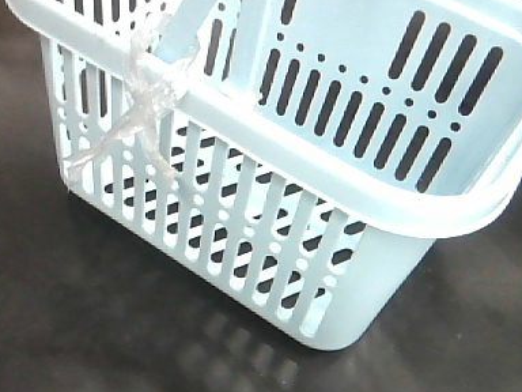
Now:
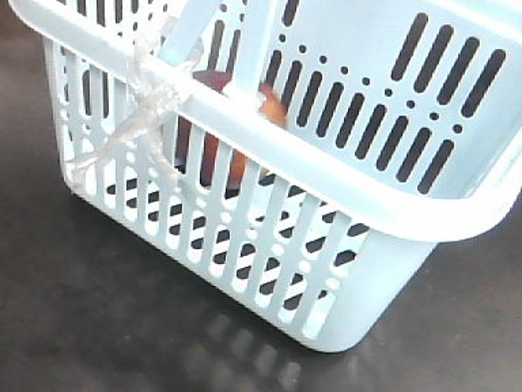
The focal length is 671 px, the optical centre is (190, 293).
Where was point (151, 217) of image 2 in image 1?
[149, 215]
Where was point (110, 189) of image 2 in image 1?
[108, 188]
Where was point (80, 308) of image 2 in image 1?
[80, 307]
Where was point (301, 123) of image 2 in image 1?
[299, 121]
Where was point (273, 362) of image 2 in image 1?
[271, 361]
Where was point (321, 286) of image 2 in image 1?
[318, 284]
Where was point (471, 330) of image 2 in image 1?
[470, 328]
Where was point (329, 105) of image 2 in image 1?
[327, 103]
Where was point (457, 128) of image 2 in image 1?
[455, 126]
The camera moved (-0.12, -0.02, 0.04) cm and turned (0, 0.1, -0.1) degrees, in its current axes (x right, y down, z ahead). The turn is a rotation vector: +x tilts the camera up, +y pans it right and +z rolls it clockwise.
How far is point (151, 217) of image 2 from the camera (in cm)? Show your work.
In image 1: (149, 215)
Lens distortion: small
With the camera's turn undone = (149, 215) rotated by (0, -0.1, 0.1) degrees = (148, 215)
Disparity in x = 148 - 151 = -3 px, too small to triangulate
Estimated depth ~ 42.5 cm
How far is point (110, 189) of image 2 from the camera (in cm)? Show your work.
In image 1: (108, 188)
Lens distortion: small
With the camera's turn undone = (108, 188) rotated by (0, -0.1, 0.1) degrees = (107, 188)
Disparity in x = 107 - 110 = -3 px, too small to triangulate
Estimated depth ~ 43.1 cm
